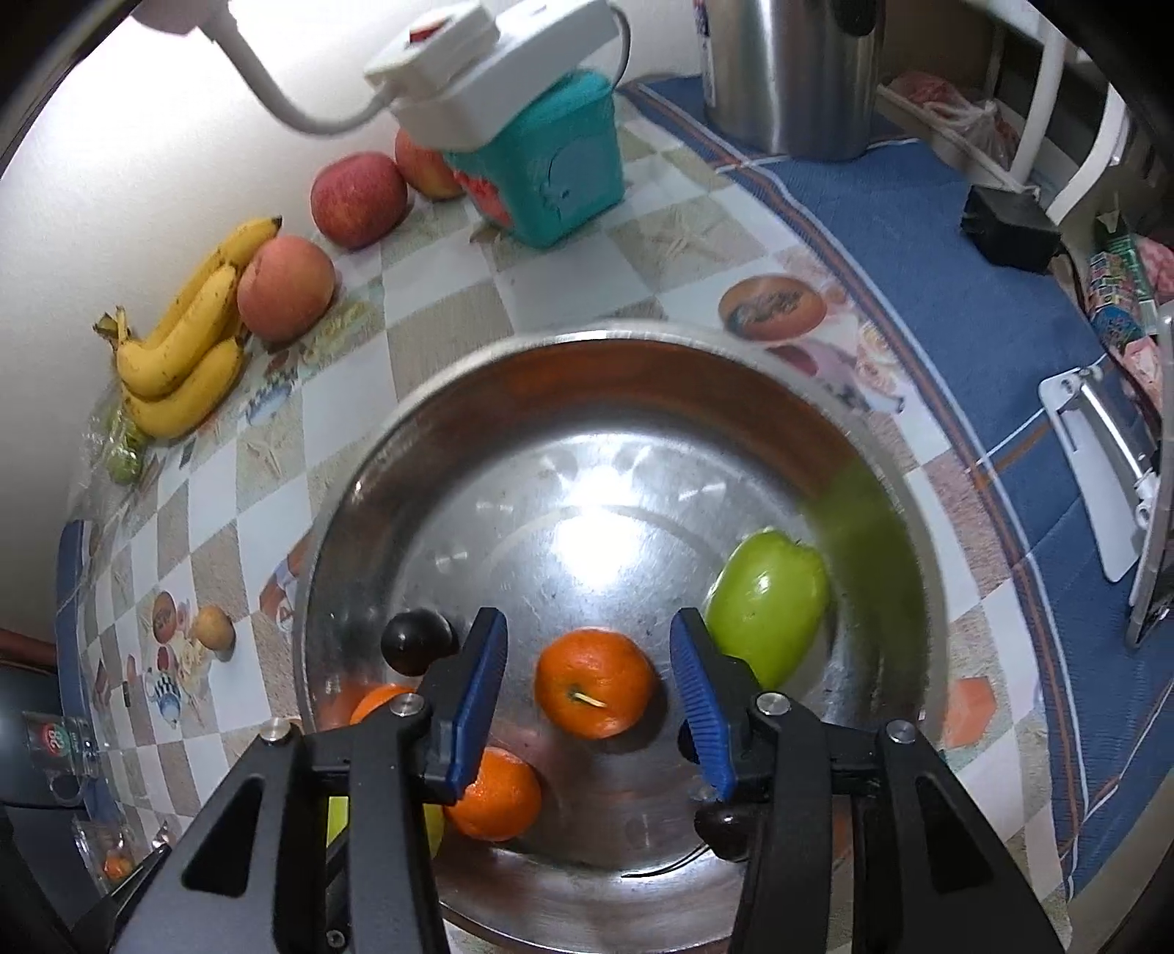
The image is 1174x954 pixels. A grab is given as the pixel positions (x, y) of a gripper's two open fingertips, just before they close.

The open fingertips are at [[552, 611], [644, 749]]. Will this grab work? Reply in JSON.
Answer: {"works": true}

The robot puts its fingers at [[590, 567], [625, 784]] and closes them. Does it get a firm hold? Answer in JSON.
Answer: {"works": true}

